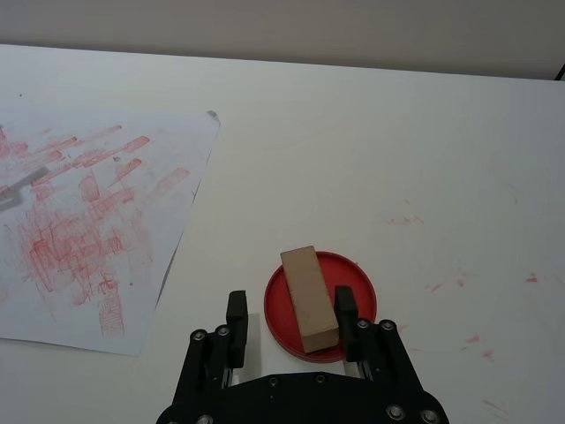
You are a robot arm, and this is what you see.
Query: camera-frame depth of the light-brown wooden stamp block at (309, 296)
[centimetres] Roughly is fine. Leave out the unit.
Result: 17
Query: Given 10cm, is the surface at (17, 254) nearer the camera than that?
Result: No.
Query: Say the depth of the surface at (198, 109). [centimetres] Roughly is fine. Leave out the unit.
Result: 31
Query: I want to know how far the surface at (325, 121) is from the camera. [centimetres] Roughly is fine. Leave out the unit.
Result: 29
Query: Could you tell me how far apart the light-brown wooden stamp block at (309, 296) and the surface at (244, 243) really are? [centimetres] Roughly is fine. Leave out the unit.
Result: 8
